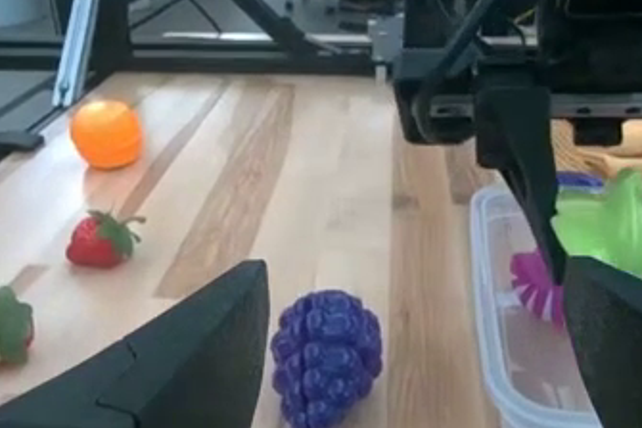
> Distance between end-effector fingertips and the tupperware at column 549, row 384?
Around 21.5 cm
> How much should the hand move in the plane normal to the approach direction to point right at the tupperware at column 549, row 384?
7.9 cm to the right, 13.9 cm down
